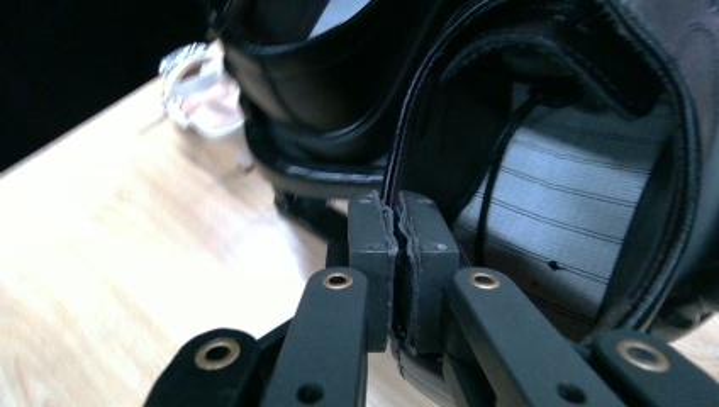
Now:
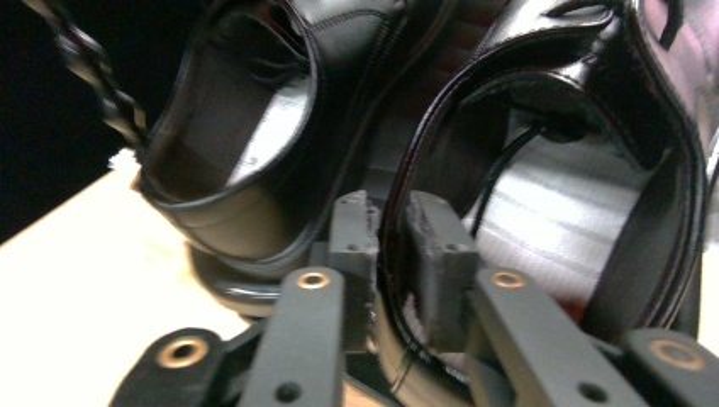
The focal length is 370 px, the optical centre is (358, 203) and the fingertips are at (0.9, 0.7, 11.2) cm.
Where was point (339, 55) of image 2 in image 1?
out of view
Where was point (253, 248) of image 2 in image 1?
[320, 117]
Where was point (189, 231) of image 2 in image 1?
[270, 83]
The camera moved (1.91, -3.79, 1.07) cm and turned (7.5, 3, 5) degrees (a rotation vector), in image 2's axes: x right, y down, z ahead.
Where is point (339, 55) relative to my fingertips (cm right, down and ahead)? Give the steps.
Same point in image 1: out of view, so can't triangulate
Depth by eye ≈ 15.3 cm
Right of the camera = (x - centre x) · depth / focal length = (339 - 358) · 15.3 / 370 = -0.8 cm
Down from the camera = (y - centre y) · depth / focal length = (55 - 203) · 15.3 / 370 = -6.1 cm
Offset = (right, down, depth) - fingertips = (-0.8, -6.1, 15.3) - (0.9, 0.7, 11.2) = (-1.7, -6.8, 4.1) cm
Would the fingertips close on that exact spot? no
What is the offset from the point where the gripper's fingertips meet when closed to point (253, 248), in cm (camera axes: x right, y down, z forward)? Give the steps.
Same point in image 1: (320, 117)
Lens distortion: small
Corrected for the turn = (320, 117) rotated by (-7.5, -3, -5) degrees = (296, 171)
Parallax in y = 171 - 248 = -77 px
Pixels from centre = 171 - 203 = -32 px
Depth = (focal length · move down - pixels from centre · move ahead) / parallax = (370 · (-3.79) - (-32) · 1.07) / (-77) = (-1402.3 - (-34.24)) / (-77) = -1368.06 / (-77) = 17.8 cm
Right of the camera = (x - centre x) · depth / focal length = (253 - 358) · 17.8 / 370 = -5.1 cm
Down from the camera = (y - centre y) · depth / focal length = (248 - 203) · 17.8 / 370 = 2.2 cm
Offset = (right, down, depth) - fingertips = (-5.1, 2.2, 17.8) - (0.9, 0.7, 11.2) = (-6.0, 1.5, 6.6) cm
Would the fingertips close on that exact spot? no
